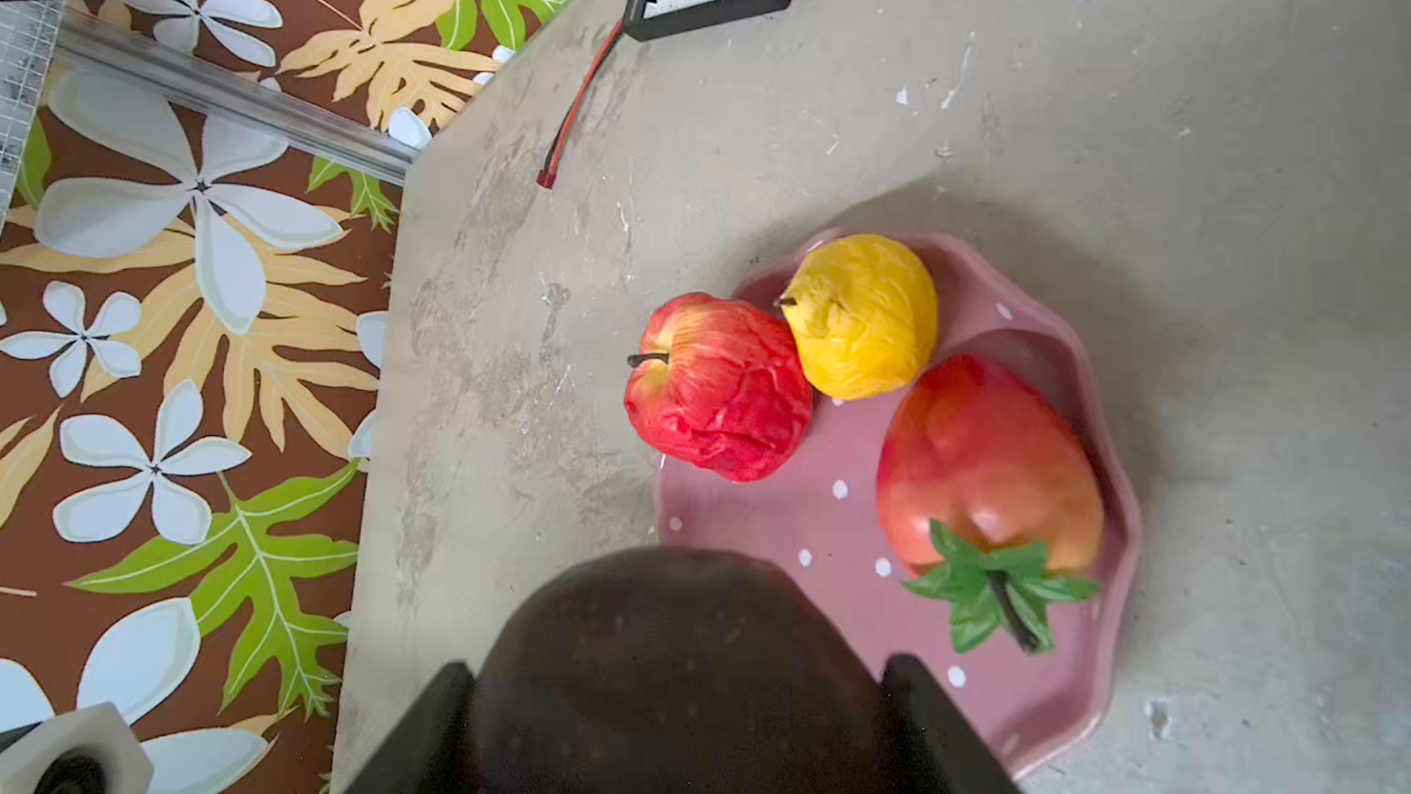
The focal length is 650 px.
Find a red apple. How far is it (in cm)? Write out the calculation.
Position in the image: (717, 395)
Edges: (640, 353), (809, 419)
Span in the image = √((809 − 640)² + (419 − 353)²) = 181 px
Actual span ≈ 7.2 cm
Depth = focal length × actual span ÷ span in the image = 650 × 7.2 ÷ 181 = 25.9 cm
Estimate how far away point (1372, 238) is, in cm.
17.1
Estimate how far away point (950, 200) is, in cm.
26.0
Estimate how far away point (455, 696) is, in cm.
8.9
